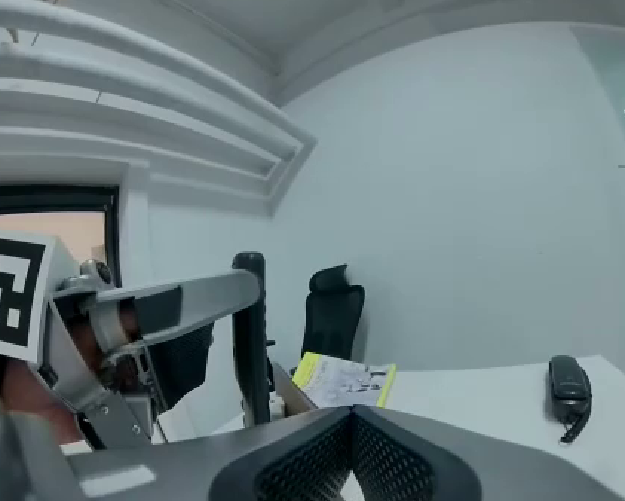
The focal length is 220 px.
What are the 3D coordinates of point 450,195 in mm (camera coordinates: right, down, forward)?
(693, -312, 1030)

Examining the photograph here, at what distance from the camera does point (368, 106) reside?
1.356 meters

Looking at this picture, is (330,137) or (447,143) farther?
(330,137)

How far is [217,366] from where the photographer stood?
119.9 cm

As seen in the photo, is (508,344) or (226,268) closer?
(508,344)

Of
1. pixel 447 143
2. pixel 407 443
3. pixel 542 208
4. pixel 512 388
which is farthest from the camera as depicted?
pixel 447 143

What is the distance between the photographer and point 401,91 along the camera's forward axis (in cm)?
122.9

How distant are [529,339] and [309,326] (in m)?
1.291

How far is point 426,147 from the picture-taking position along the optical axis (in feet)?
3.677

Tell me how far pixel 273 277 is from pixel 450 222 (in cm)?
127.2

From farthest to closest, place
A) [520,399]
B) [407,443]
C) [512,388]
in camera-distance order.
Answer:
[512,388] > [520,399] > [407,443]

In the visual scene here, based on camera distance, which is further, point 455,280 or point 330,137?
point 330,137

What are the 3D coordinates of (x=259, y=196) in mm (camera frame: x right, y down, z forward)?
(-418, -420, 1795)

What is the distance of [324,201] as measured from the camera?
1.506 metres

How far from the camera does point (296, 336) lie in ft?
5.219

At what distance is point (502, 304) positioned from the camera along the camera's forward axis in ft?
2.703

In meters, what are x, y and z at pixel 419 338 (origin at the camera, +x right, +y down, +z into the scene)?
(0.578, 0.468, 1.059)

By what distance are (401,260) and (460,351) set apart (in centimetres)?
59.3

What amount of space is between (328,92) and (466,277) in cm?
158.1

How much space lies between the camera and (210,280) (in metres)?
0.130

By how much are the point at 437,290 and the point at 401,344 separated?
0.372 meters

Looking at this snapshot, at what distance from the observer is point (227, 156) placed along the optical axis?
1.617m

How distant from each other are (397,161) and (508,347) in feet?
3.870
